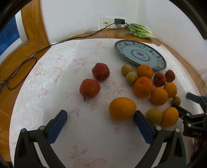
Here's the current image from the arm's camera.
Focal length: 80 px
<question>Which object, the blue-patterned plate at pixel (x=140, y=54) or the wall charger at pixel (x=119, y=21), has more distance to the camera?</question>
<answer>the wall charger</answer>
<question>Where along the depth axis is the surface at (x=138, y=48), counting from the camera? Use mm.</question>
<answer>roughly 239 mm</answer>
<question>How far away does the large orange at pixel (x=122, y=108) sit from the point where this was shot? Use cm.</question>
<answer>roughly 8.8 cm</answer>
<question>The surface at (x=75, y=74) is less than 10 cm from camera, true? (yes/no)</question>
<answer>no</answer>
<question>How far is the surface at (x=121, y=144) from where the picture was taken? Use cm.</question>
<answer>roughly 8.6 cm</answer>
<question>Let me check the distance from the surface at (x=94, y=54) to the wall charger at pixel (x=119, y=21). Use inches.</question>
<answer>roughly 15.3 in</answer>
